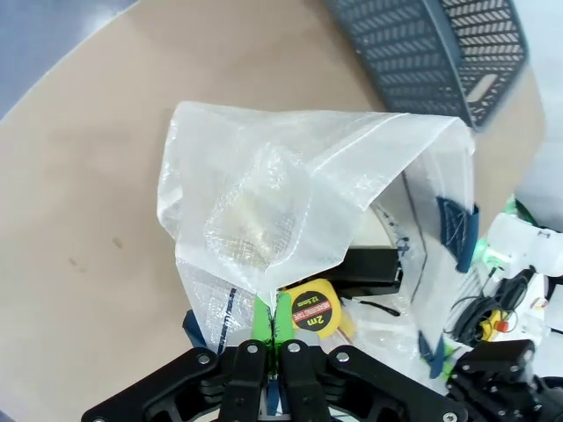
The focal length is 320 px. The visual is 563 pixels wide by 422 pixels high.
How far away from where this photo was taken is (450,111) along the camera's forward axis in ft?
0.941

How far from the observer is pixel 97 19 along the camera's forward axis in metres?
0.847

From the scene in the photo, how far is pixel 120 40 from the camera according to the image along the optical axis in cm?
26.2

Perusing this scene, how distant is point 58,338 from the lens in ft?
0.973

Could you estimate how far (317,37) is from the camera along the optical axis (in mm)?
330

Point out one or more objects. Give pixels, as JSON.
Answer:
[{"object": "shopping bag", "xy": [290, 185]}]

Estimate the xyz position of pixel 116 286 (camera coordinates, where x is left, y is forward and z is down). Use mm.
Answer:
(173, 314, 75)

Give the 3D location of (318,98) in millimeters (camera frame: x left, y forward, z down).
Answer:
(-49, 348, -136)

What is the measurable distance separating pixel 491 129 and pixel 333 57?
332 mm

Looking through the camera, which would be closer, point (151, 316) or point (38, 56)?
point (151, 316)

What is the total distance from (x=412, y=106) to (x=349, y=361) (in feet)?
1.077

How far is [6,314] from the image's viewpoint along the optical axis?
26.7cm

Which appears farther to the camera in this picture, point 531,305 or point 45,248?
point 531,305

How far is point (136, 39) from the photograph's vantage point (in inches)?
10.56

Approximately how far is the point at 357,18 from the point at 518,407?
0.367 m

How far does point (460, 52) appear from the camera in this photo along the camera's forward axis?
0.400 m

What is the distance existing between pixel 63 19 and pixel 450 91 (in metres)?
1.218

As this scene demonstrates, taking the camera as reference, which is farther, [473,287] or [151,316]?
[473,287]
